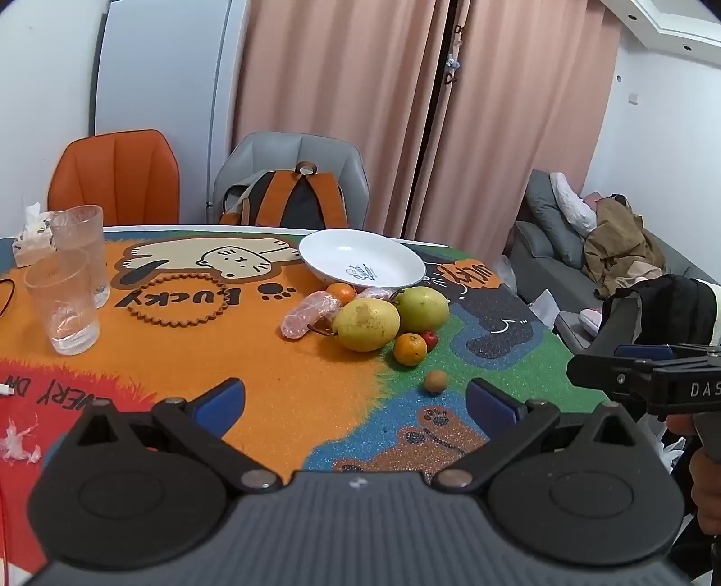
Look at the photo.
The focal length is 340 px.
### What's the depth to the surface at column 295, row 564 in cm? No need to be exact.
4cm, roughly.

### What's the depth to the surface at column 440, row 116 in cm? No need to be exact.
Maybe 156cm.

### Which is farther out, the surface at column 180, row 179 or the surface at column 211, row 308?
The more distant is the surface at column 180, row 179.

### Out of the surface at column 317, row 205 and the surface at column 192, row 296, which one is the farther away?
The surface at column 317, row 205 is more distant.

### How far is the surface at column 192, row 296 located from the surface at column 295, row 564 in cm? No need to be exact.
I get 44cm.

